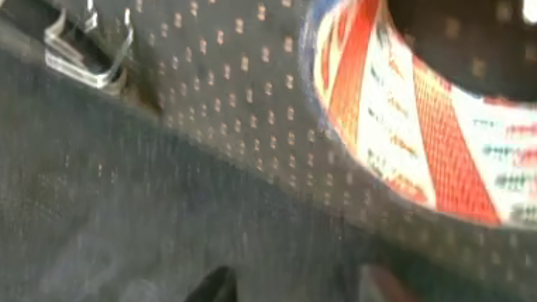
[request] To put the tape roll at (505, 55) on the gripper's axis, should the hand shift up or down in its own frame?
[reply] up
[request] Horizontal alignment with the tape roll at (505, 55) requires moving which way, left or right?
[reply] right
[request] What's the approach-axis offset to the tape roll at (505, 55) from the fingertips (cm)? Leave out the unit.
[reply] 6.8
